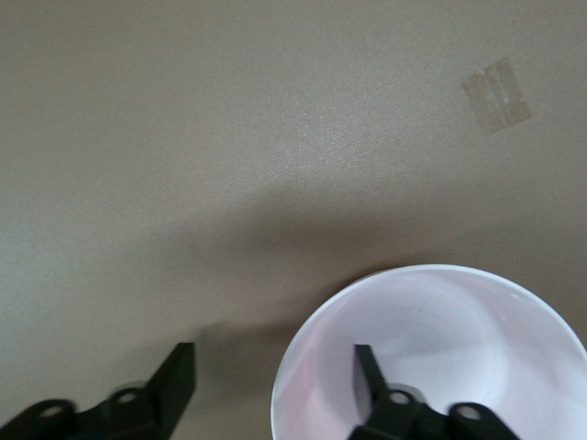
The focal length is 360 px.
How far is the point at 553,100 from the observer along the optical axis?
15.5 centimetres

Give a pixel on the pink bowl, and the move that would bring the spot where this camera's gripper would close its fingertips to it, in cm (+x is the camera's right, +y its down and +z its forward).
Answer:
(459, 340), offset (8.7, -0.7, 0.2)

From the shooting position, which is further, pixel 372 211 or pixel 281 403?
pixel 372 211

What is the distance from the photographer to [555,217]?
0.524 feet

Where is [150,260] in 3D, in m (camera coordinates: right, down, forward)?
(-0.072, 0.018, 0.176)

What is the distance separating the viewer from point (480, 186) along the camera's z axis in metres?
0.161

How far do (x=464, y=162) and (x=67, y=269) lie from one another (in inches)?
7.88

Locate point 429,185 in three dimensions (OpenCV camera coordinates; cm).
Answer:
(6.1, -1.8, 16.2)

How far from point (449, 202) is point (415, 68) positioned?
0.204 ft

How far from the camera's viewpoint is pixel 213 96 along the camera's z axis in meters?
0.166

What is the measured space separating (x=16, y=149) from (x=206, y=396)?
15.6 centimetres

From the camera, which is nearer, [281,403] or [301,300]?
[281,403]

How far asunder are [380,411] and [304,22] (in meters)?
0.158

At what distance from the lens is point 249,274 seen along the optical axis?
0.566 ft

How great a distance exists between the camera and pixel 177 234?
0.173m

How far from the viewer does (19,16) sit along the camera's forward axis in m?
0.169

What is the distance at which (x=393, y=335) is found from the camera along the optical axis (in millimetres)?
170
